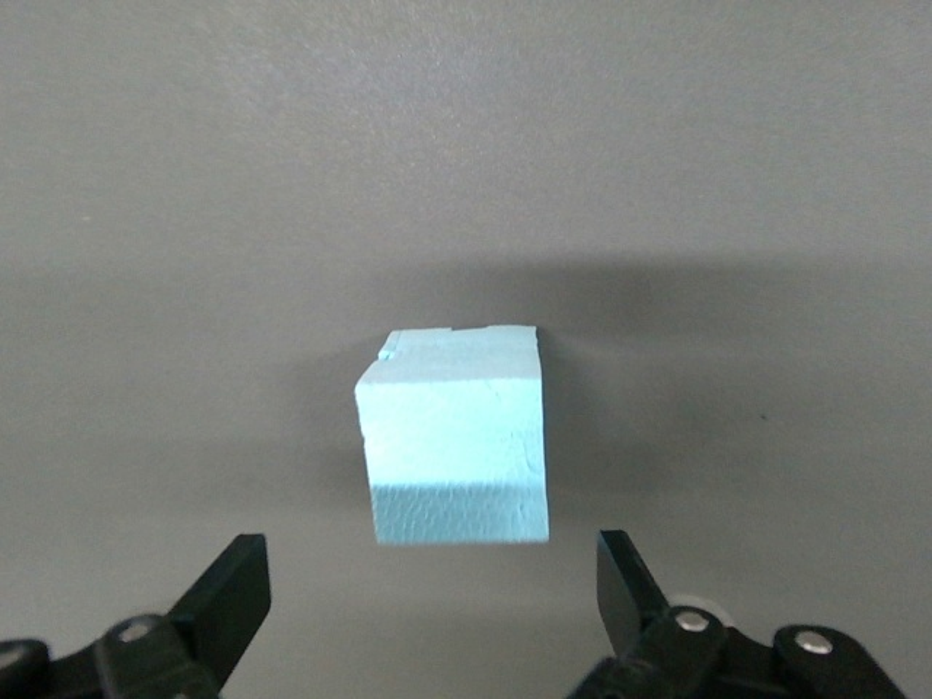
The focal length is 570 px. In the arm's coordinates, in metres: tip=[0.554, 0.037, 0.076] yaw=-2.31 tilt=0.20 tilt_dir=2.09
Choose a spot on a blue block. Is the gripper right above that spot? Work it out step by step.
Blue block: pixel (447, 399)
Where the gripper would land: (441, 535)
Gap right in the picture ≈ 0.004 m
Gap up in the picture ≈ 0.047 m
Picture right, in the arm's axes = (cos(yaw), sin(yaw)) = (cos(-2.31), sin(-2.31)) = (-0.674, -0.739)
Picture up, in the arm's axes = (-sin(yaw), cos(yaw)) = (0.739, -0.674)
Move = gap right * picture right + gap up * picture up = 0.004 * (-0.674, -0.739) + 0.047 * (0.739, -0.674) = (0.032, -0.035) m
Target = tip + move = (0.554, 0.037) + (0.032, -0.035) = (0.586, 0.002) m
Length of the move = sqrt(0.032^2 + (-0.035)^2) = 0.047 m
Lined up (within 0.02 m)? 0.047 >= 0.02, so no
